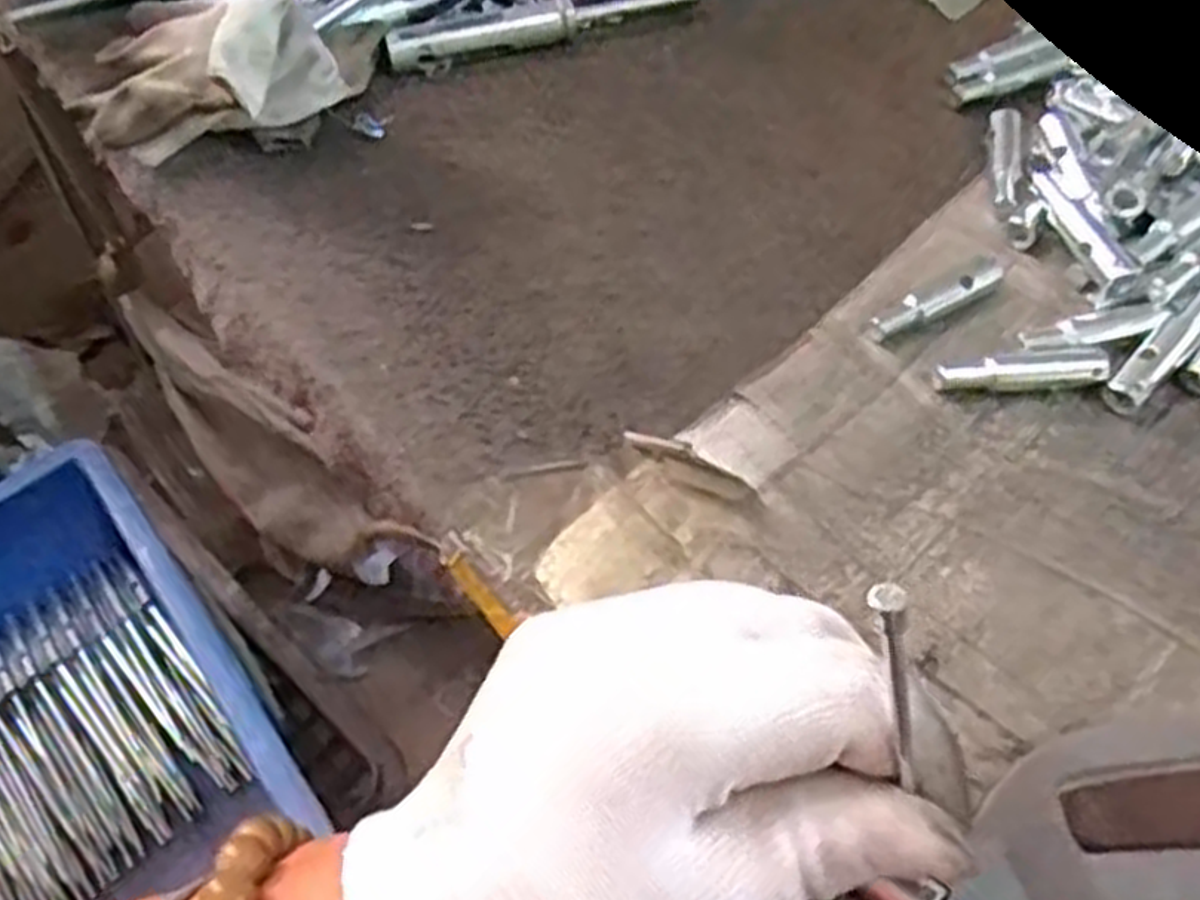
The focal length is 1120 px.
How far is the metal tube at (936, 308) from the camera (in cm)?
36.7
